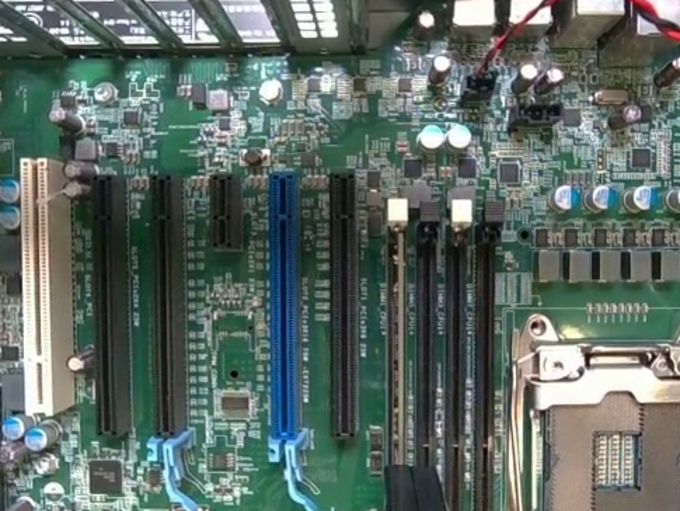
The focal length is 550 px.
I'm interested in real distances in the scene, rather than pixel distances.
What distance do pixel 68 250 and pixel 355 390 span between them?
4.42 inches

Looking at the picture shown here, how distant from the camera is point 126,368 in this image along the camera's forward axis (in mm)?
199

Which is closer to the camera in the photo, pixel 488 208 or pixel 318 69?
pixel 488 208

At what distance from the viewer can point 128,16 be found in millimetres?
203

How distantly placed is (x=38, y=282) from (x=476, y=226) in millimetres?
149

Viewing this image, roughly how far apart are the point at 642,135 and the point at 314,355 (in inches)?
5.48

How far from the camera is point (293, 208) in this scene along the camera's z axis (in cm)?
18.8

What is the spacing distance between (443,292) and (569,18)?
0.316ft

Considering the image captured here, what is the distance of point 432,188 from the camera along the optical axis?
194 millimetres

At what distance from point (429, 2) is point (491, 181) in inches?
2.54

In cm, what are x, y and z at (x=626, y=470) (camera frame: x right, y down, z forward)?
(10.1, 7.6, 18.6)

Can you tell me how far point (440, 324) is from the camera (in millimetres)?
192

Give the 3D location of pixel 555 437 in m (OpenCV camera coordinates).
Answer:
(0.076, 0.064, 0.187)

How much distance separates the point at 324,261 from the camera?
0.644 ft

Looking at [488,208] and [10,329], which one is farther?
[10,329]

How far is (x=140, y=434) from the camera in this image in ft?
0.66

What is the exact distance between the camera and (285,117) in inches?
7.78

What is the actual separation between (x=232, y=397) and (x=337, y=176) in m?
0.09

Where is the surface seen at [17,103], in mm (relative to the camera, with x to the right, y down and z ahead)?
(-115, -54, 204)

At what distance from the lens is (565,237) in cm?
19.0
